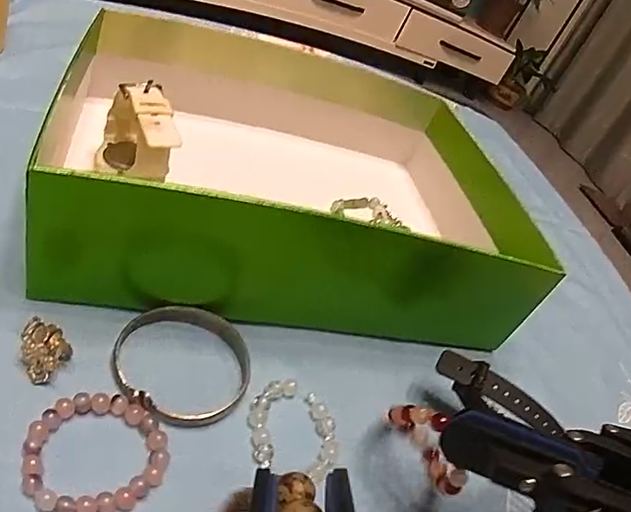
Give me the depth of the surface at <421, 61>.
roughly 2172 millimetres
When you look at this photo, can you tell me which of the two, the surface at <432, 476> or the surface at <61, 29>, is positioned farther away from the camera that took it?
the surface at <61, 29>
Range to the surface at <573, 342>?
roughly 380 millimetres
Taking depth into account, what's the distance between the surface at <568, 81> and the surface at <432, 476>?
roughly 2967 millimetres
